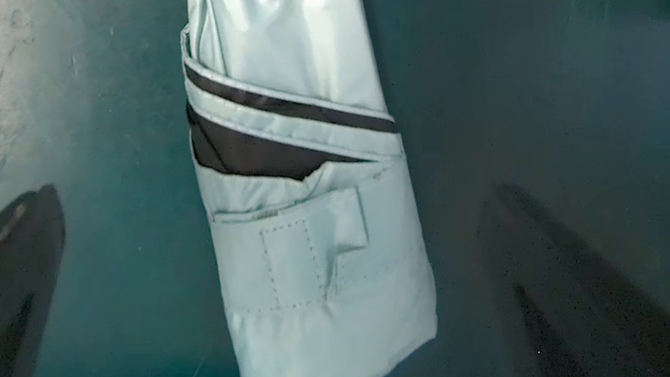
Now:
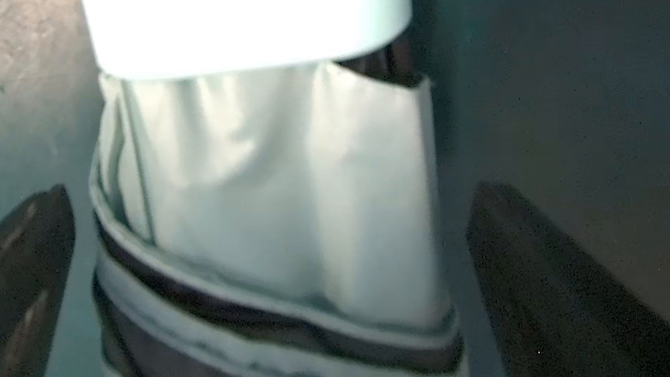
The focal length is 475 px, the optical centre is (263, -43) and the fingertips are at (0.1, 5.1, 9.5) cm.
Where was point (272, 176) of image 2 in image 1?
[287, 23]
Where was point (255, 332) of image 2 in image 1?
[289, 112]
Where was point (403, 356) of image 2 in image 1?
[368, 122]
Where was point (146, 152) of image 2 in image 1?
[223, 18]
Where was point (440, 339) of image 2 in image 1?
[386, 115]
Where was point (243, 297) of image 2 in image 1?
[279, 95]
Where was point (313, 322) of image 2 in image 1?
[318, 105]
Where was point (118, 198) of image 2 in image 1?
[206, 55]
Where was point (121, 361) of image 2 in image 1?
[214, 151]
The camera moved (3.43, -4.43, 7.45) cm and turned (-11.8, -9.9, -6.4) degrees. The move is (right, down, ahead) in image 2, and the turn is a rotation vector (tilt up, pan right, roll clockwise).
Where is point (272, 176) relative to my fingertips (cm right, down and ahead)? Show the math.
Match in image 1: (287, 23)
Lens distortion: small
With the camera's turn undone = (287, 23) rotated by (11.8, 9.9, 6.4) degrees = (368, -68)
Disparity in y = -68 - 176 = -244 px
Pixels from centre = -68 - (-43) = -25 px
Depth = (focal length * move down - pixels from centre * move ahead) / disparity = (475 * (-4.43) - (-25) * 7.45) / (-244) = (-2104.25 - (-186.25)) / (-244) = -1918 / (-244) = 7.9 cm
Right of the camera ≈ 0.1 cm
Down from the camera ≈ 3.4 cm
From the fingertips = (right, down, depth) - fingertips = (0.1, 3.4, 7.9) - (0.1, 5.1, 9.5) = (0.0, -1.7, -1.6) cm
Is that point where the fingertips would close? no
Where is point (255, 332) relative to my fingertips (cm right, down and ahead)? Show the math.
Match in image 1: (289, 112)
Lens distortion: small
With the camera's turn undone = (289, 112) rotated by (11.8, 9.9, 6.4) degrees = (358, 18)
Disparity in y = 18 - 332 = -314 px
Pixels from centre = 18 - (-43) = 61 px
Depth = (focal length * move down - pixels from centre * move ahead) / disparity = (475 * (-4.43) - 61 * 7.45) / (-314) = (-2104.25 - 454.45) / (-314) = -2558.7 / (-314) = 8.1 cm
Right of the camera ≈ -0.1 cm
Down from the camera ≈ 6.0 cm
From the fingertips = (right, down, depth) - fingertips = (-0.1, 6.0, 8.1) - (0.1, 5.1, 9.5) = (-0.2, 0.9, -1.4) cm
Is that point where the fingertips would close? yes
